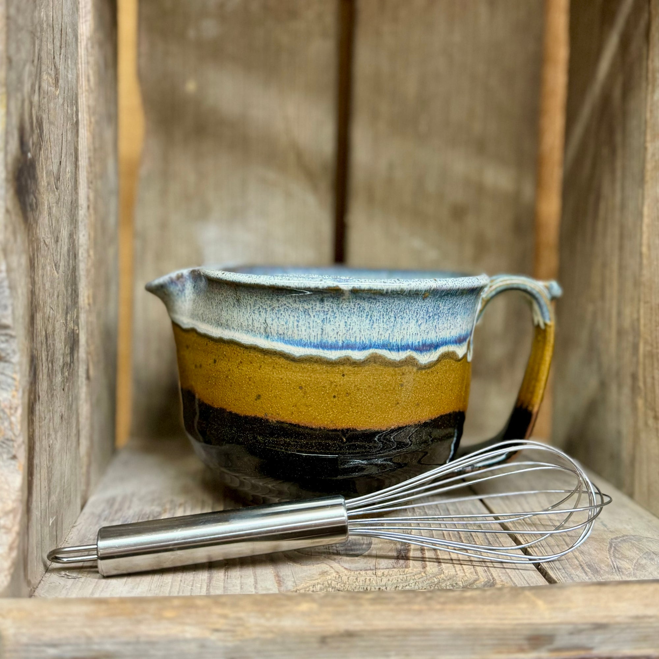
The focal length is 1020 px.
Report the depth value at the stainless steel whisk handle at (213, 535). Use a full sentence. Looking through the camera, the stainless steel whisk handle at (213, 535) is about 35.9cm away.
Looking at this photo, would you say the spot at pixel (144, 175) is nearer to the camera than the handmade pottery bowl? No
The whisk wire loop at (488, 520) closer than the spot at pixel (348, 37)? Yes
What's the depth to the wire whisk at (435, 522)? Use a full sentence. The wire whisk at (435, 522) sits 41.2cm from the camera.
Let me know the depth of the spot at pixel (354, 547). Use a full sentence. Along the camera's viewing axis, the spot at pixel (354, 547) is 38.7cm out.
Compute the depth of the spot at pixel (272, 386) in camera coordinates. Use a full sentence. Relative to the camera, the spot at pixel (272, 386) sits at a depth of 37.7cm.
If you stretched a string from the wire whisk at (435, 522) straight to the stainless steel whisk handle at (213, 535), how long would it be? Use a full sentence. The distance from the wire whisk at (435, 522) to the stainless steel whisk handle at (213, 535) is 9.9cm.
